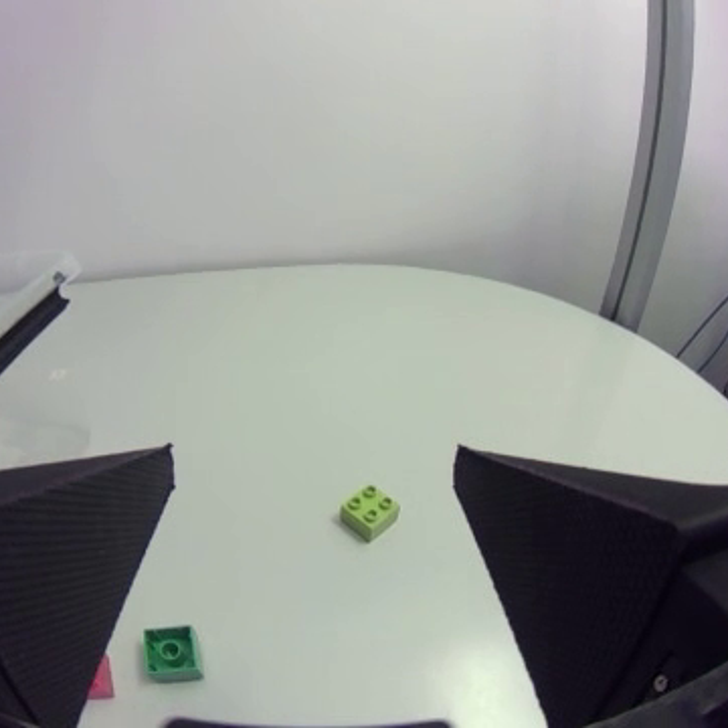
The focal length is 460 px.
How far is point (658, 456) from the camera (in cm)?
35.8
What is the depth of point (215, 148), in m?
0.63
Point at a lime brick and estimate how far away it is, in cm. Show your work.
Position in the image: (371, 512)
Opposite edges: (350, 530), (388, 493)
Size in the image = √((388 - 350)² + (530 - 493)²) = 53 px
Real size ≈ 3.8 cm
Depth = focal length · real size / size in the image = 460 · 3.8 / 53 = 33.0 cm
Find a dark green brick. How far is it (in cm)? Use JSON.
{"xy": [172, 648], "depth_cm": 22.4}
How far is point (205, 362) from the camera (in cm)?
50.6
